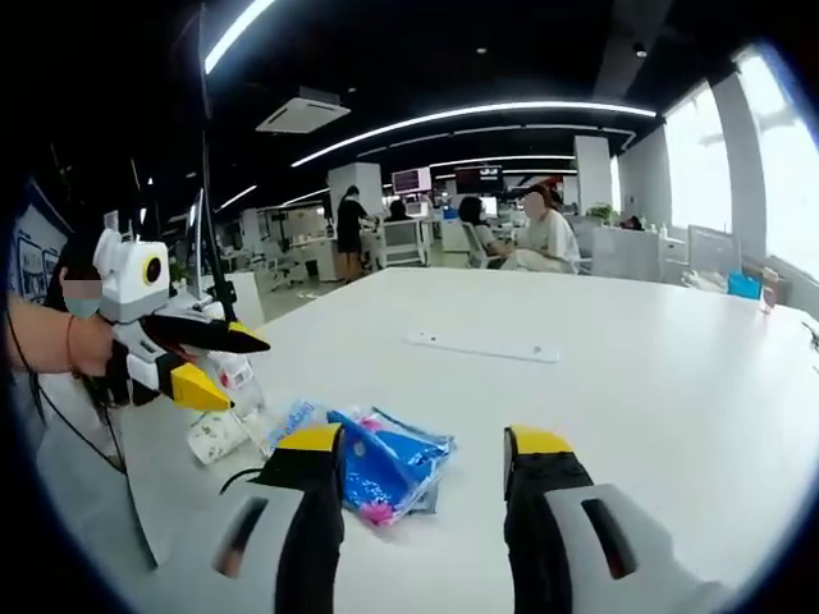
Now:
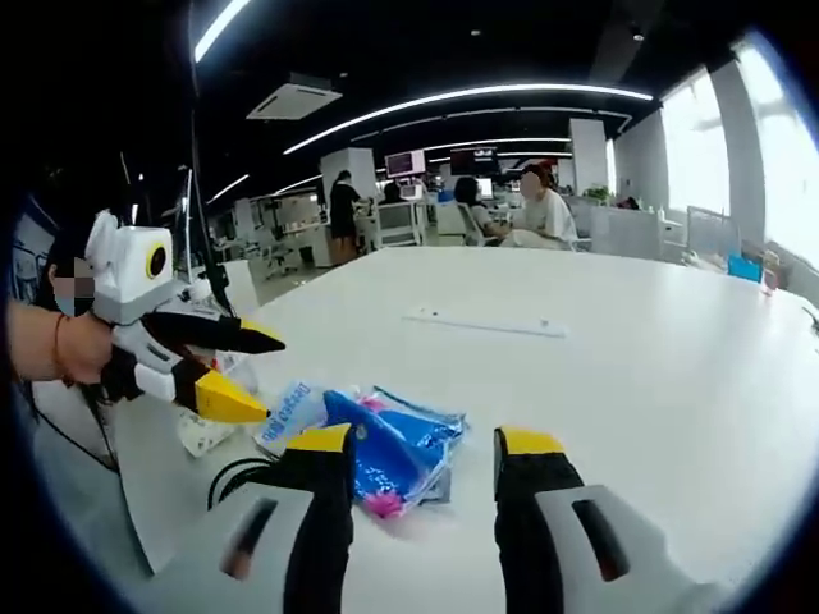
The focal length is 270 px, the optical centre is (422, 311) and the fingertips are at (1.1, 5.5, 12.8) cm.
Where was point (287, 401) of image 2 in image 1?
[292, 417]
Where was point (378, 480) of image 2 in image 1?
[373, 491]
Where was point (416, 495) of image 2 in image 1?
[405, 506]
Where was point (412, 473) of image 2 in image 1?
[402, 487]
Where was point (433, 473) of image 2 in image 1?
[420, 487]
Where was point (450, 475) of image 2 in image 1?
[436, 490]
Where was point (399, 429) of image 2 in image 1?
[393, 448]
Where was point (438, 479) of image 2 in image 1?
[425, 491]
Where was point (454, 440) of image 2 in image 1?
[442, 459]
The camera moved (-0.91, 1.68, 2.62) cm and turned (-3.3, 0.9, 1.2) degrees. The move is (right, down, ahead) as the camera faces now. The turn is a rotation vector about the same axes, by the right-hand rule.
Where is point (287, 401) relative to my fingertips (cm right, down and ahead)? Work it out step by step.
Match in image 1: (292, 417)
Lens distortion: too large to triangulate
Depth by eye: about 27.5 cm
Right of the camera: about -15.8 cm
Down from the camera: about 10.5 cm
Offset = (right, down, depth) - fingertips = (-15.8, 10.5, 27.5) - (1.1, 5.5, 12.8) = (-16.9, 5.0, 14.7) cm
If I closed now, would that point be between the fingertips? no
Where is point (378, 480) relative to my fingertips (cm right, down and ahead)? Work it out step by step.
Match in image 1: (373, 491)
Lens distortion: too large to triangulate
Depth by eye: about 18.1 cm
Right of the camera: about -3.5 cm
Down from the camera: about 13.4 cm
Offset = (right, down, depth) - fingertips = (-3.5, 13.4, 18.1) - (1.1, 5.5, 12.8) = (-4.6, 7.9, 5.3) cm
If I closed now, would that point be between the fingertips? no
